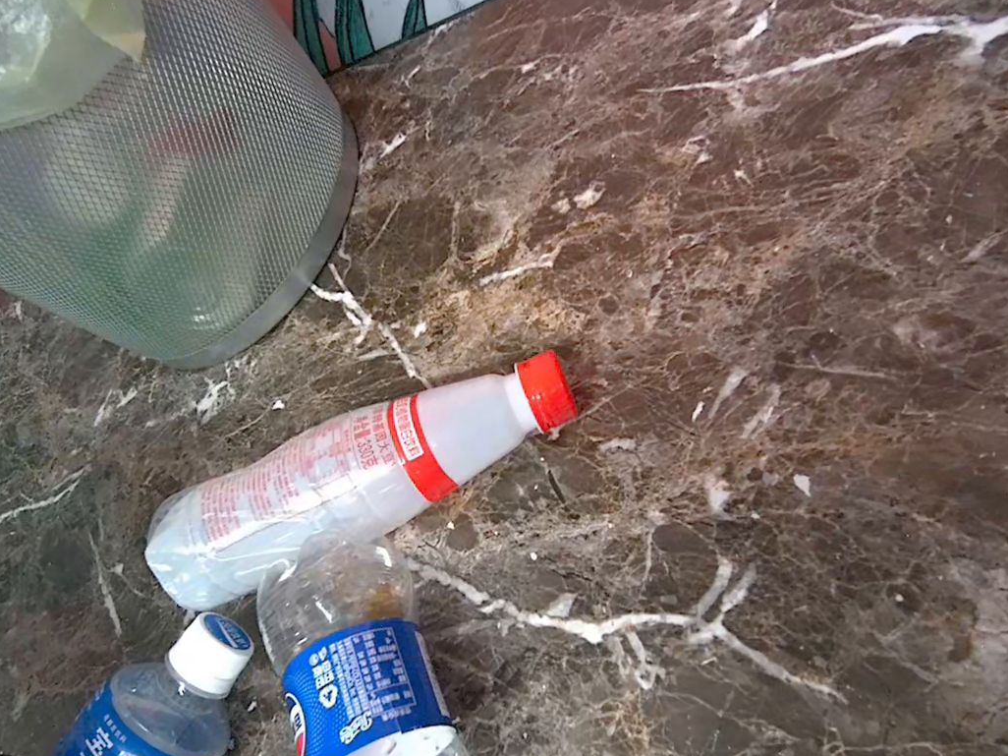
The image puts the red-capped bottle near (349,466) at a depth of 281 mm.
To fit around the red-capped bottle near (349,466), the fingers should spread 52 mm.
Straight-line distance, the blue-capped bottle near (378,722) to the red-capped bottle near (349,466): 100 mm.
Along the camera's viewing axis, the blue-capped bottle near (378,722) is 231 mm out.
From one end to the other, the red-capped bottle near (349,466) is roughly 203 mm.
